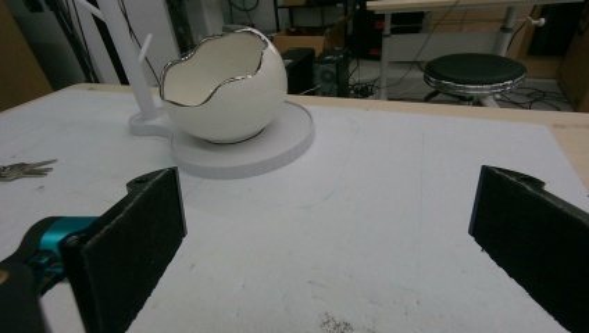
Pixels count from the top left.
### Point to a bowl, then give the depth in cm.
(224, 90), 26.5 centimeters

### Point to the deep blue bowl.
The camera can't see the deep blue bowl from here.

